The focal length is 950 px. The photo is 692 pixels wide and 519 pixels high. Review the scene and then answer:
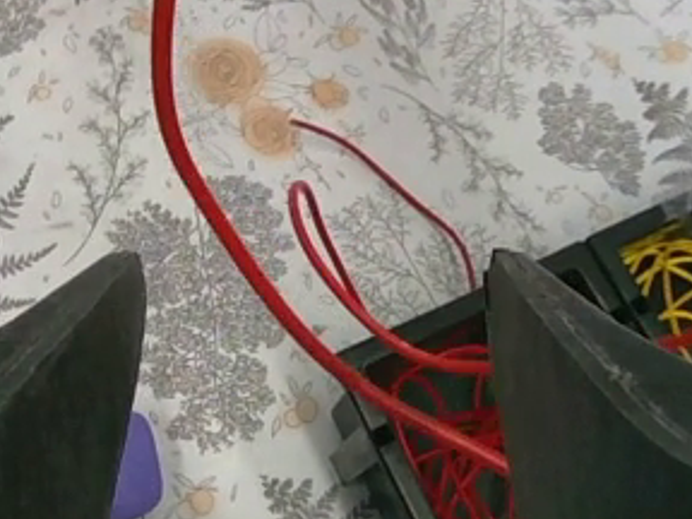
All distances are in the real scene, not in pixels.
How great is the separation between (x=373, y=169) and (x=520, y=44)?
12.1 cm

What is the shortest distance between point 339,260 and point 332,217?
0.074 ft

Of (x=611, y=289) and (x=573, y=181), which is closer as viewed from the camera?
(x=611, y=289)

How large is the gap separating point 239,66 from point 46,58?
0.098 meters

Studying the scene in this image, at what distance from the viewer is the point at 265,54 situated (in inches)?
19.45

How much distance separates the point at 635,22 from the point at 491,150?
0.133 m

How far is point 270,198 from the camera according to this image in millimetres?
465

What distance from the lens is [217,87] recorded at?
0.482 m

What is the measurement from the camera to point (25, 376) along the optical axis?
0.094 metres

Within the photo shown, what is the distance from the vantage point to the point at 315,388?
1.432 ft

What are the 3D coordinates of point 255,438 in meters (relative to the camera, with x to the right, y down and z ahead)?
(-0.040, 0.077, 0.423)

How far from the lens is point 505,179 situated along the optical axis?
0.493 m

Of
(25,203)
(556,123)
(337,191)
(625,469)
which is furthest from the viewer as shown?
(556,123)

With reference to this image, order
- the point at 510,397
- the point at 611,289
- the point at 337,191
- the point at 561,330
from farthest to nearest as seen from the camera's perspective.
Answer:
the point at 337,191 → the point at 611,289 → the point at 510,397 → the point at 561,330

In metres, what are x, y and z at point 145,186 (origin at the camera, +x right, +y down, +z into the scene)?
(-0.097, -0.036, 0.455)

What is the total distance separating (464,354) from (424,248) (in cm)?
8.3

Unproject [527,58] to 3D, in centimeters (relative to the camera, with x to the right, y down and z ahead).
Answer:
(10.2, -11.3, 52.2)

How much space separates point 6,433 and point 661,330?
34.2 centimetres

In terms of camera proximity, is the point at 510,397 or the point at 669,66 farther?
the point at 669,66

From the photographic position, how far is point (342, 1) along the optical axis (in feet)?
1.689

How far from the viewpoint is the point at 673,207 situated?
1.345ft

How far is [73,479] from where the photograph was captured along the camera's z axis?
10.9cm
